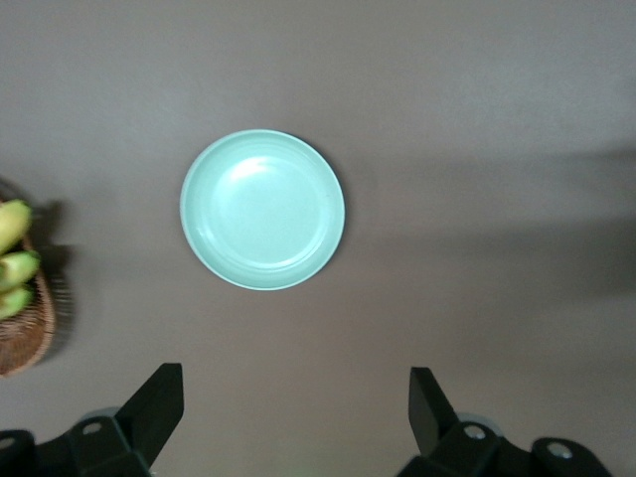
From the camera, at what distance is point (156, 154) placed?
0.477 metres

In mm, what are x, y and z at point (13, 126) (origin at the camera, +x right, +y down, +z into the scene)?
(-375, -142, 466)

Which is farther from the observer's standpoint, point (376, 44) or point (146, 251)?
point (146, 251)

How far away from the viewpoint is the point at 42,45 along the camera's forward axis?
443mm

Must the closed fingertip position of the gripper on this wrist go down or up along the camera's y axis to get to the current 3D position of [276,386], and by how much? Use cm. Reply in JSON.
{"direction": "down", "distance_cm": 14.7}

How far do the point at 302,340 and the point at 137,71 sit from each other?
40.1 cm

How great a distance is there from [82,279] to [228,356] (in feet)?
0.730

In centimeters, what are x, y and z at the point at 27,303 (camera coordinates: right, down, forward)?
(-39.6, 8.2, 51.4)

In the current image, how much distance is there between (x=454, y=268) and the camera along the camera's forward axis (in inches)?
20.41

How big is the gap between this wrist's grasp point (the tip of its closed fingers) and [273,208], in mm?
347

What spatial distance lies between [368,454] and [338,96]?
524 mm

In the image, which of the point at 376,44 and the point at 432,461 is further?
the point at 376,44

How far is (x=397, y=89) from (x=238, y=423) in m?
0.519

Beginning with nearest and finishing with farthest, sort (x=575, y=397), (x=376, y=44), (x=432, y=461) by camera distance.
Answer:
(x=432, y=461) < (x=376, y=44) < (x=575, y=397)

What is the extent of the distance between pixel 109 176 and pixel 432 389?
0.486 metres

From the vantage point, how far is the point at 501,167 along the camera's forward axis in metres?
0.485

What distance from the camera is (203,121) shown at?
0.468 meters

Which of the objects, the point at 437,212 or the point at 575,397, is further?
the point at 575,397

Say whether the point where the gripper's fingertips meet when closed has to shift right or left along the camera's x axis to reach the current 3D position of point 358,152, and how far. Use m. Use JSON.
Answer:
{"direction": "right", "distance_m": 0.056}

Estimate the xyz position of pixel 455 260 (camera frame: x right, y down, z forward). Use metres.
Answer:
(0.180, 0.024, 0.516)

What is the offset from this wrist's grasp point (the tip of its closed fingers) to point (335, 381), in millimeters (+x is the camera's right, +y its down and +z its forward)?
(31, 139, 396)

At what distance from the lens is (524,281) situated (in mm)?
524

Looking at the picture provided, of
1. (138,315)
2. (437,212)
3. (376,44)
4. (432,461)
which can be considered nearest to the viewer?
(432,461)

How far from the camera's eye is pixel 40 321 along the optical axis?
1.695ft

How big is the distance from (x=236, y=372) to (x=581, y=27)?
621mm

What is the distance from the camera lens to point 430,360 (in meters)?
0.552

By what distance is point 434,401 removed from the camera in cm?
12.1
